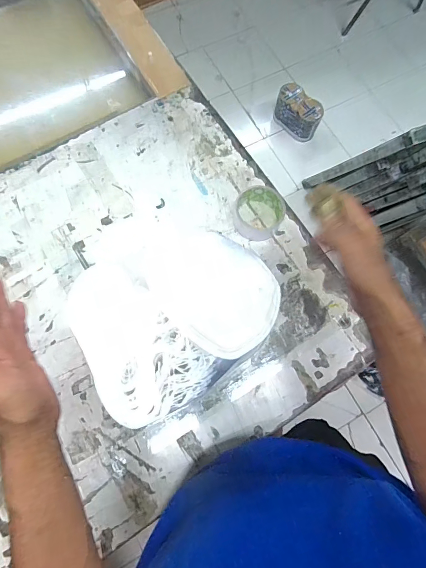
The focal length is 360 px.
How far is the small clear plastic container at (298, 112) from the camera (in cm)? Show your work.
Endpoints: (277, 96), (317, 128)
Actual span ~ 22.5 cm
Span in the image = sqrt((317 - 277)**2 + (128 - 96)**2) = 51 px
Distance = focal length * actual span / span in the image = 360 * 22.5 / 51 = 158.8 cm
